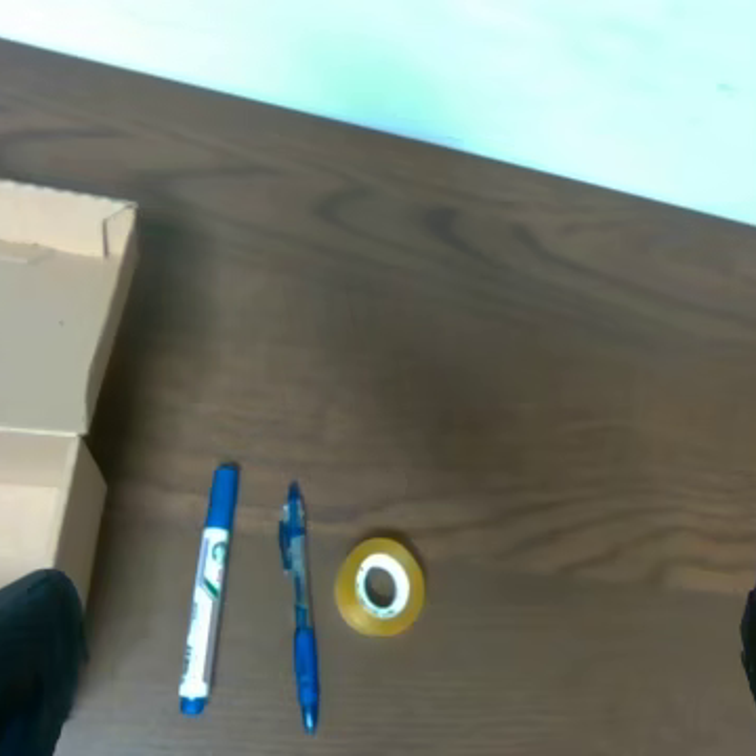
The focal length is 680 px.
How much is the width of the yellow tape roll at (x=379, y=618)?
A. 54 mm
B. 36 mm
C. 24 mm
A
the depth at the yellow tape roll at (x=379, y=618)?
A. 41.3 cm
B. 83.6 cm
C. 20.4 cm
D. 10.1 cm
A
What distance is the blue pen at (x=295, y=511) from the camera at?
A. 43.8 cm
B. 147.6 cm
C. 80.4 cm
A
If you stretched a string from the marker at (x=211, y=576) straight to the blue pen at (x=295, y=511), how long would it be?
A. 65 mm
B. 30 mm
A
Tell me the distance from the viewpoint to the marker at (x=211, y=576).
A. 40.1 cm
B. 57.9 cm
A
